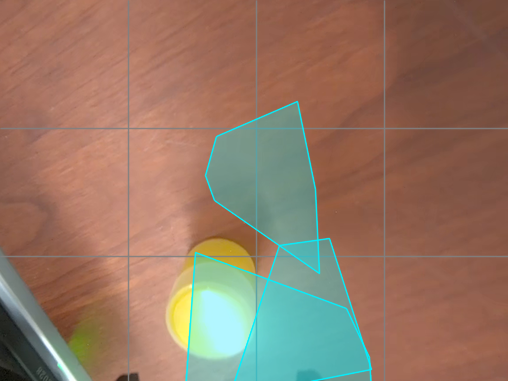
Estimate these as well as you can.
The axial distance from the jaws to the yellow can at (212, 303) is 1.7 centimetres.
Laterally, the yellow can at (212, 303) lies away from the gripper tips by 0.3 centimetres to the left.
